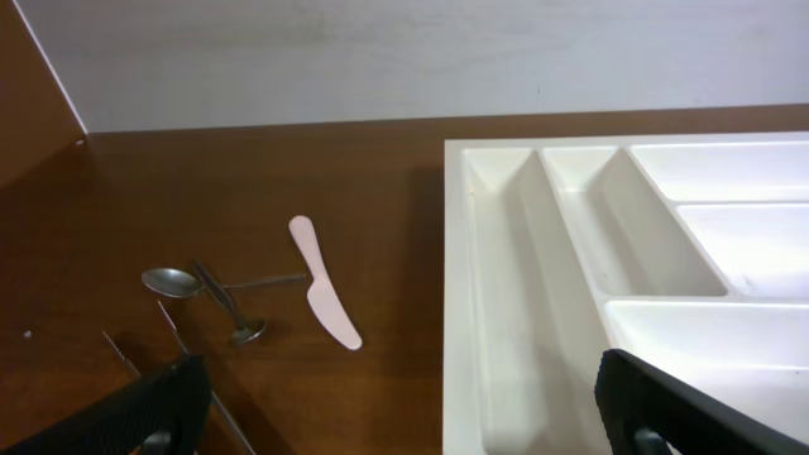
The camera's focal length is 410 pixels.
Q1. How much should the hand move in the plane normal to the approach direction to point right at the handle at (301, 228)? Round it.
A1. 10cm left, 10cm down

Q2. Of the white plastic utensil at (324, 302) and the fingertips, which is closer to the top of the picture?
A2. the white plastic utensil at (324, 302)

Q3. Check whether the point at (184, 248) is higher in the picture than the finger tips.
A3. yes

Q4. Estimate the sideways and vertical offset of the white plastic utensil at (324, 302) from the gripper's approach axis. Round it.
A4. 6cm left, 12cm down

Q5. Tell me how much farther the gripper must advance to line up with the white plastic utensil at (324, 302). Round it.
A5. 19cm

